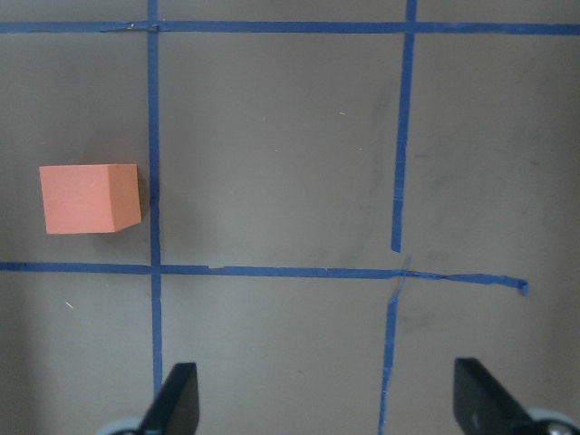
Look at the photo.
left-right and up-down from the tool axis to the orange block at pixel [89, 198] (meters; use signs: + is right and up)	(-0.19, 0.05)
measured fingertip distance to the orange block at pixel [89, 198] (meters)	0.28
